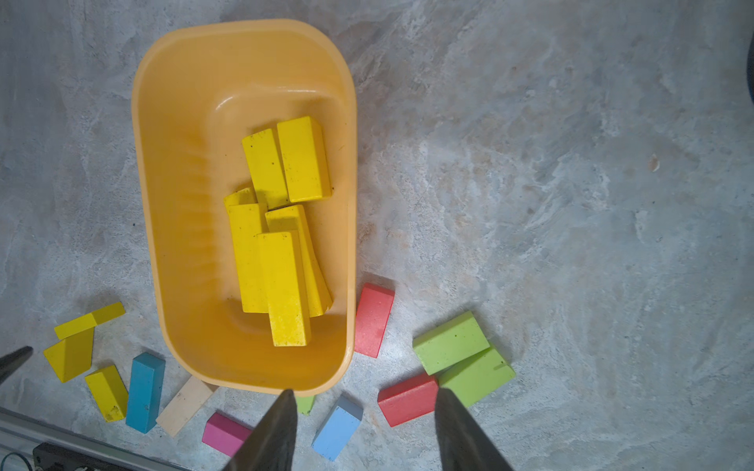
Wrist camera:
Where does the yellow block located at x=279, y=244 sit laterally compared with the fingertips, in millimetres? 71 to the left
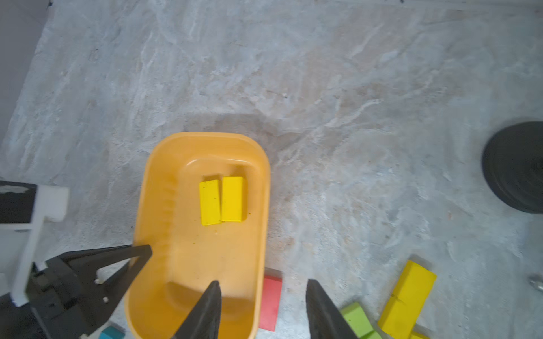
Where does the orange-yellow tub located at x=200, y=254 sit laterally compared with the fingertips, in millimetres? 99 to the left
